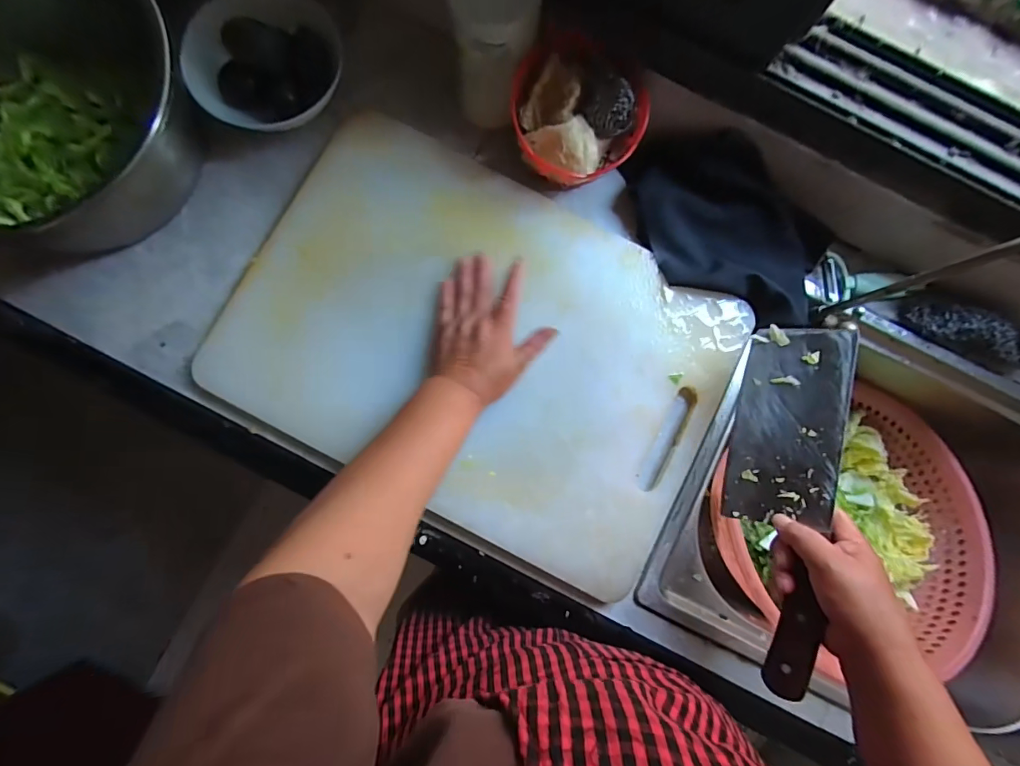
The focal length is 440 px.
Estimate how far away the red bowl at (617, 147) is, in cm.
45.8
